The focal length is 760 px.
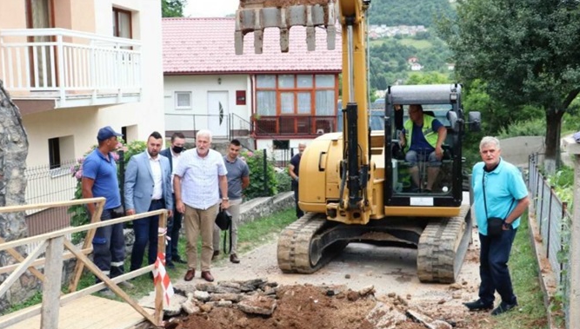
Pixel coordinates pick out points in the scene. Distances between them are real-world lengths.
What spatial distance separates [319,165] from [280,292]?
3.19m

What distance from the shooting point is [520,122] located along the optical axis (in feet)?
101

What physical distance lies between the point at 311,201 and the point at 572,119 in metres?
16.4

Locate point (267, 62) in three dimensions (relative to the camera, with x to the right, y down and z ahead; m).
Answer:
(-1.00, -4.52, 33.42)

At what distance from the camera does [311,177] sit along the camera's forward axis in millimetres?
11196

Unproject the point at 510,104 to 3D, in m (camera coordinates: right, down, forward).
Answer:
(6.47, -1.77, 22.36)

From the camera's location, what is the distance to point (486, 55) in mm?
21520

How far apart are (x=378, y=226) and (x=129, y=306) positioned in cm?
464

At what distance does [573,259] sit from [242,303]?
3457mm

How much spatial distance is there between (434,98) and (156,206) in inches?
163

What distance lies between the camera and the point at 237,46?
8.42m

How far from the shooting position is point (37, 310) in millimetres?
5839

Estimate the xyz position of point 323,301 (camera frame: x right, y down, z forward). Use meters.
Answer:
(0.36, 1.47, 8.11)

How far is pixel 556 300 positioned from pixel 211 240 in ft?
14.3

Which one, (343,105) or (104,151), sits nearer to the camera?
(104,151)

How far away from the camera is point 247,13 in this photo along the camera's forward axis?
841cm

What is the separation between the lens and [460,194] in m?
10.6

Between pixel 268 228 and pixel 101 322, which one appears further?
pixel 268 228

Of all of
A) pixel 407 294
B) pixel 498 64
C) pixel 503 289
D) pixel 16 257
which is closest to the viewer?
pixel 16 257

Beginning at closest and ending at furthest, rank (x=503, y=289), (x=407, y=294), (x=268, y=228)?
(x=503, y=289), (x=407, y=294), (x=268, y=228)

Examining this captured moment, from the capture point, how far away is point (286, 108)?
33635 millimetres

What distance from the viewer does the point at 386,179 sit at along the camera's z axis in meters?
10.7
